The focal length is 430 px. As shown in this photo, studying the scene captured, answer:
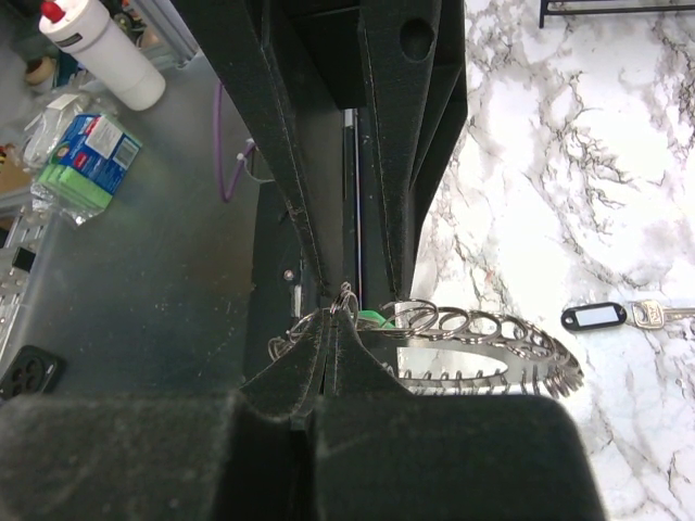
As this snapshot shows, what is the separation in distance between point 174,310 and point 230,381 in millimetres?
125

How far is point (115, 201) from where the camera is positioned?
625mm

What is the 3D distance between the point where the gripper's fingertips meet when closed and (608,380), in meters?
0.286

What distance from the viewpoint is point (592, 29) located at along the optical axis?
1.553 ft

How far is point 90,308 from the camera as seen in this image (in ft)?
1.810

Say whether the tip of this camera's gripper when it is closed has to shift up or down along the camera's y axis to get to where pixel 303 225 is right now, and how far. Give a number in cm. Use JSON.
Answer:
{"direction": "up", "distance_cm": 3.2}

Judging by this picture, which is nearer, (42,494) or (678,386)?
(42,494)

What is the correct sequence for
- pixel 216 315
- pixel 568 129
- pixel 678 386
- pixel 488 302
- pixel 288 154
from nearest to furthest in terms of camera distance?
pixel 288 154
pixel 678 386
pixel 488 302
pixel 568 129
pixel 216 315

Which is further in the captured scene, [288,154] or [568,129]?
[568,129]

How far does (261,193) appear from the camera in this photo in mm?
534

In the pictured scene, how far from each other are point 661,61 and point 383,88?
0.473 meters

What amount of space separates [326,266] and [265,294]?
338 mm

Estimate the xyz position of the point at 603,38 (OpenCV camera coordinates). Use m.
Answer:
(0.278, -0.247, 0.464)

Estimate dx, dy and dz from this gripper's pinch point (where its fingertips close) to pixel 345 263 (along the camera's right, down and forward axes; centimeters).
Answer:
(0.1, -1.9, 30.8)

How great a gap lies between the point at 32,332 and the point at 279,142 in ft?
2.033

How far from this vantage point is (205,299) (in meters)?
0.495

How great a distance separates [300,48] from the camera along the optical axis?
0.133m

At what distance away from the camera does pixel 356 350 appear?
104 millimetres

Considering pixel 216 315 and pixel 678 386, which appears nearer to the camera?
pixel 678 386

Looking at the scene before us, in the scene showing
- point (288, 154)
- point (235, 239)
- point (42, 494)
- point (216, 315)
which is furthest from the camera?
point (235, 239)

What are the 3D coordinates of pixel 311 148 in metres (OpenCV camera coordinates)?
(-0.013, -0.037, 0.136)

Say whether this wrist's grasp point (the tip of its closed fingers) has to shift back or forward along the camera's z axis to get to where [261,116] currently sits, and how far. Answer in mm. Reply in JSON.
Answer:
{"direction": "back", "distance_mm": 29}

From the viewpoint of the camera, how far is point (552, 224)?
0.397 meters

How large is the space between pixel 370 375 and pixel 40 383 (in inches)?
22.95

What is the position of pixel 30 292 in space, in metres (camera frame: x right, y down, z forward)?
(-0.459, 0.043, 0.606)

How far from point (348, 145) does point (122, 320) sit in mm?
353

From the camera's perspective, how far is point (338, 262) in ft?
0.512
